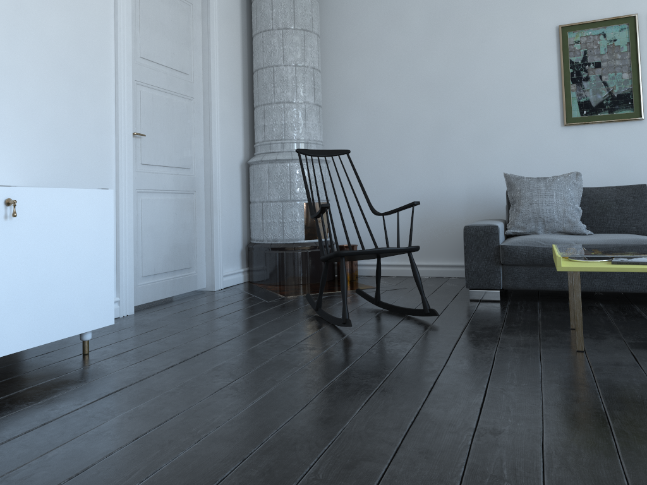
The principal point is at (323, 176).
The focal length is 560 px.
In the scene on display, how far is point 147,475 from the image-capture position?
131cm

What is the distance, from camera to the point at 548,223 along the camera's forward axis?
3.79m

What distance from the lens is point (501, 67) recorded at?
15.2 ft

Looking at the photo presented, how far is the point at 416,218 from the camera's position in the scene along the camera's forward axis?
4.83 metres

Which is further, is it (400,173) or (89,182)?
(400,173)

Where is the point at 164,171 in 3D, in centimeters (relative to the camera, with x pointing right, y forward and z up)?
(-112, 391, 3)

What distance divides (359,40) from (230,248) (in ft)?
7.22

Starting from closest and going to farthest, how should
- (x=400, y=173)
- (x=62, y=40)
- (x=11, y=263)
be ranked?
(x=11, y=263)
(x=62, y=40)
(x=400, y=173)

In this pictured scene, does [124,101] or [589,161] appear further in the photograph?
[589,161]

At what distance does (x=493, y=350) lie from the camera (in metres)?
2.35

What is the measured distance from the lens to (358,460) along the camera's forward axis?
1.37 m

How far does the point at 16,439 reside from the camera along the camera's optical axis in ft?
5.10

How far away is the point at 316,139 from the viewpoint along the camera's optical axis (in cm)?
476

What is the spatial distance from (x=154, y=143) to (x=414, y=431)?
9.32ft

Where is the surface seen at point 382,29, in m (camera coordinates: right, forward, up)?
(0.53, 5.02, 1.32)

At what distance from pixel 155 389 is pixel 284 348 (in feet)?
2.16

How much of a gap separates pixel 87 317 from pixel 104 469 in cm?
113

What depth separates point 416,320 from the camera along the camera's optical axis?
2.99 m

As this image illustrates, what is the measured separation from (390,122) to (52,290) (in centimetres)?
335

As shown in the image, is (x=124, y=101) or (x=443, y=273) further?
(x=443, y=273)

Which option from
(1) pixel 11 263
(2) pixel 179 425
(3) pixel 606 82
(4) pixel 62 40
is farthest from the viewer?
(3) pixel 606 82

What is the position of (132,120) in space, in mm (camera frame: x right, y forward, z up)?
(-1199, 3490, 351)

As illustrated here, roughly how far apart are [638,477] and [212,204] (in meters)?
3.50
